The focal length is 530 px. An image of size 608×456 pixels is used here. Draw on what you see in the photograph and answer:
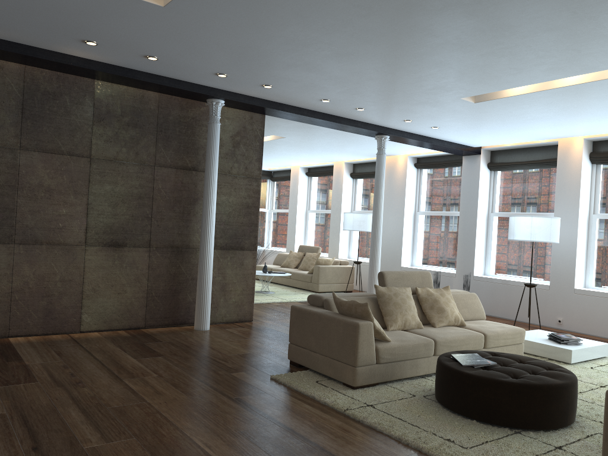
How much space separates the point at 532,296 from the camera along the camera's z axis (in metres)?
8.70

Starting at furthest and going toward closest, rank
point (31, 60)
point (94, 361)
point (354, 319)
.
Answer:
1. point (31, 60)
2. point (94, 361)
3. point (354, 319)

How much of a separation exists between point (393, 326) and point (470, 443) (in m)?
1.84

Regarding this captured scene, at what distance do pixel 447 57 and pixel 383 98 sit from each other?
5.34ft

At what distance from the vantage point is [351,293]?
551 cm

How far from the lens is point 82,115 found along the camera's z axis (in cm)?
595

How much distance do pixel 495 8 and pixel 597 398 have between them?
3393 mm

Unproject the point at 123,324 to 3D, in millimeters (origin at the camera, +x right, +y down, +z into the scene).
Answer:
(-2162, 1154, 6298)

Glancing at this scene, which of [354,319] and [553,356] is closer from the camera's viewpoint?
[354,319]

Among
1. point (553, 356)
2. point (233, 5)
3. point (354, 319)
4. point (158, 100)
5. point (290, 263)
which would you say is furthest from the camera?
point (290, 263)

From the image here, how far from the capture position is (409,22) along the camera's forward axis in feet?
13.4

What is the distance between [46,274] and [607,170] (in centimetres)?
806

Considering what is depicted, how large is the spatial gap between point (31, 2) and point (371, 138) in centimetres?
610

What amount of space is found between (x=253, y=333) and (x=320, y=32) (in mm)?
3735

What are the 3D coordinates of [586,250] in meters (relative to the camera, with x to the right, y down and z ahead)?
(4.46, 0.36, 8.32)

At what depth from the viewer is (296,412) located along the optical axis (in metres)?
3.85

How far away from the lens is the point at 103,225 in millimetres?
6123

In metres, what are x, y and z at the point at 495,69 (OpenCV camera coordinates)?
(1.85, -1.53, 5.08)

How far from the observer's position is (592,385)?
16.5 ft

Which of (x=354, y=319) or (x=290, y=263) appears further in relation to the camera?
(x=290, y=263)

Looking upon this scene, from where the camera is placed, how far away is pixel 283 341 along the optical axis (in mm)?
6219

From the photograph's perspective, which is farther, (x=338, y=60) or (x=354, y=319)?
(x=338, y=60)

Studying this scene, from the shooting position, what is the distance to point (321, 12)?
13.1 ft
